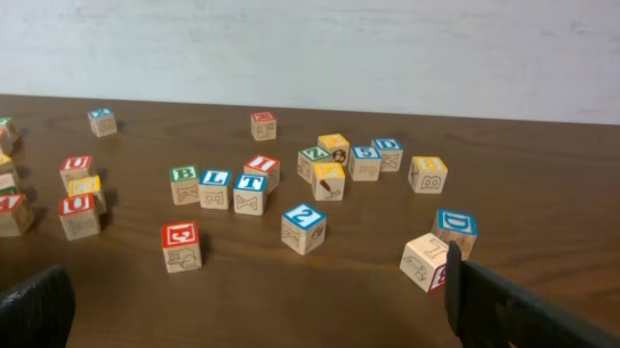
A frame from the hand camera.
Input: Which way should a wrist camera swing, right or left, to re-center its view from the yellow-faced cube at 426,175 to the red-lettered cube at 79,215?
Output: Left.
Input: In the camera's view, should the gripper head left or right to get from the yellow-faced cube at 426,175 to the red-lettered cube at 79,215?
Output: Left.
